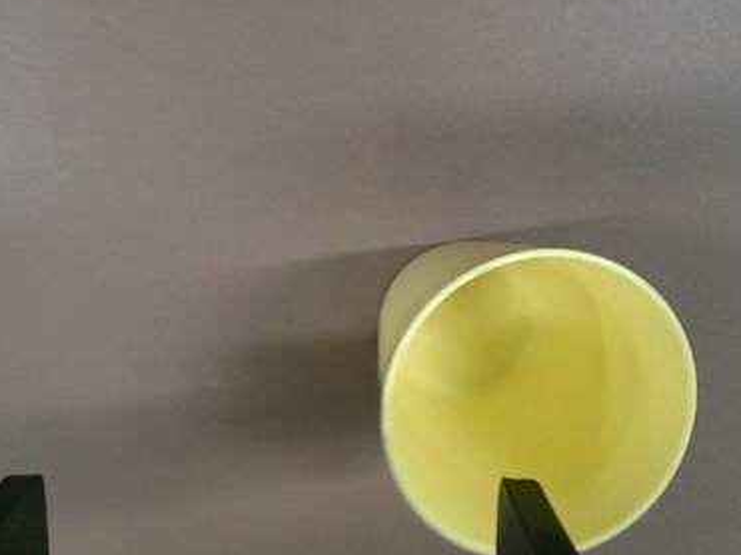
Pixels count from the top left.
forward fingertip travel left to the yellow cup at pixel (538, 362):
9cm
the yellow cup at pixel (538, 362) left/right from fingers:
right by 8cm
